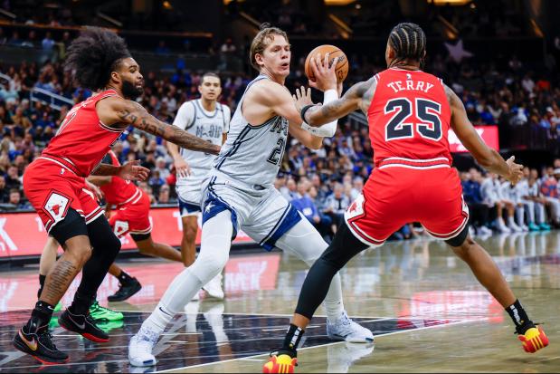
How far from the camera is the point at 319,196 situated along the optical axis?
1989 cm

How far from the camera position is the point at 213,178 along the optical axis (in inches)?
255

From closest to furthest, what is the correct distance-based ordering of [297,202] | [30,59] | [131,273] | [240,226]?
1. [240,226]
2. [131,273]
3. [297,202]
4. [30,59]

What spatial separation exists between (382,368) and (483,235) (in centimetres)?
1714

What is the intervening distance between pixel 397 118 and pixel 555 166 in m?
22.3

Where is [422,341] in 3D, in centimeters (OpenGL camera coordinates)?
(105, -114, -639)

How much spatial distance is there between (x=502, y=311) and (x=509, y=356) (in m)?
2.26

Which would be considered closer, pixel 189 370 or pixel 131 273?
pixel 189 370

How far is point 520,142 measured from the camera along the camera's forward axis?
1117 inches

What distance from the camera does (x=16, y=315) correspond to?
336 inches

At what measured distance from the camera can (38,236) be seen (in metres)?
14.6

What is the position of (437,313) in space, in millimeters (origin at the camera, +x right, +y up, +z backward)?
(1435, -1155, -7938)

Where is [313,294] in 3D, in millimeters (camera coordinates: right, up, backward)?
(214, -689, -5570)

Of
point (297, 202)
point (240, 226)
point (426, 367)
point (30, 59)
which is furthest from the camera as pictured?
point (30, 59)

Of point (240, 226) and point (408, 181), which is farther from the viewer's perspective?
point (240, 226)

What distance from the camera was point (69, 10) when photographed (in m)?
31.3

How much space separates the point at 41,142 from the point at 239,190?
14.1 meters

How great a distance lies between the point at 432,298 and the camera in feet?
30.0

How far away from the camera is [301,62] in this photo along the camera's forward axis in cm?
3309

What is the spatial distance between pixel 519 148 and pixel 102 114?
23.9 m

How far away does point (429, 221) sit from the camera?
5551 millimetres

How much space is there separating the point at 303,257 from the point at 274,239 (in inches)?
10.6

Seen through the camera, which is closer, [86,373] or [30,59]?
[86,373]
